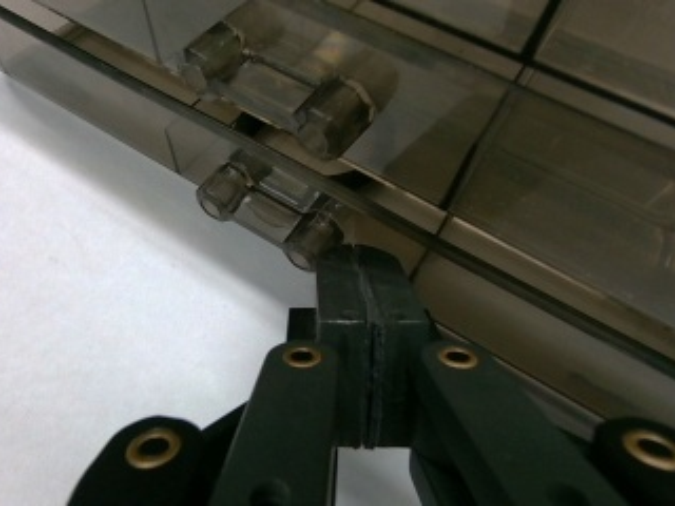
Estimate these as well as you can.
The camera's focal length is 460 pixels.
1. Find out if the point at (x=275, y=268) is farther than 2 in from the camera
[A] No
[B] Yes
B
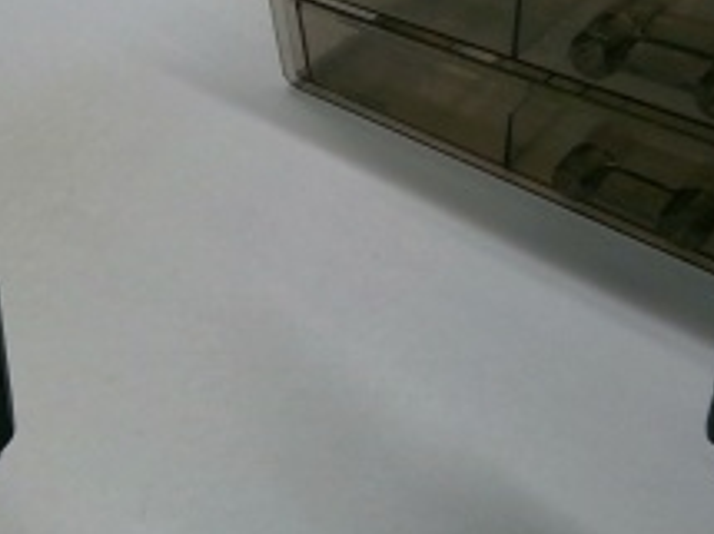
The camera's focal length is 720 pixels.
2. Find out if the smoky plastic drawer box @ (x=652, y=51) is farther than 4 in from the camera
[A] No
[B] Yes
B
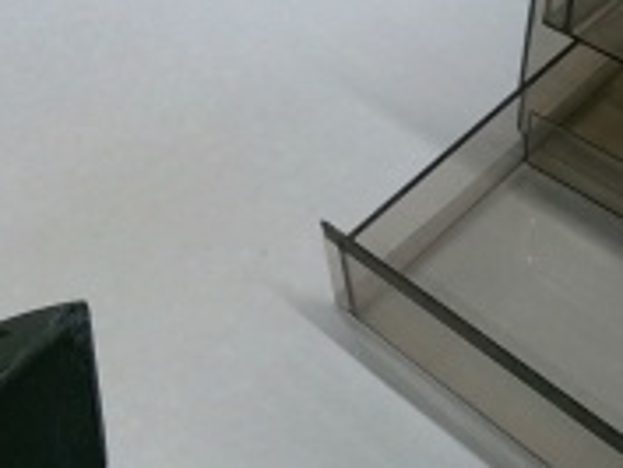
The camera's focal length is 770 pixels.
3. Find out if the point at (x=19, y=5) is farther than 8 in from the camera
[A] No
[B] Yes
B
